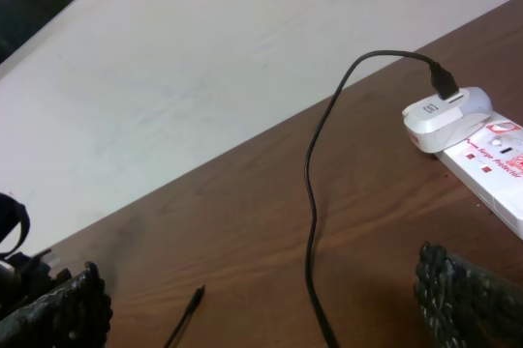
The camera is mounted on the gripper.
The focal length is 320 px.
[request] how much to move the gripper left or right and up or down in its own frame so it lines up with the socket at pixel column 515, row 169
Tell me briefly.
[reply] Move 19.8 centimetres right and 2.4 centimetres down.
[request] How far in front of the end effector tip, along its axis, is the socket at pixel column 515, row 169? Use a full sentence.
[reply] The remaining forward travel before the fingers are even with the socket at pixel column 515, row 169 is 14.4 centimetres.
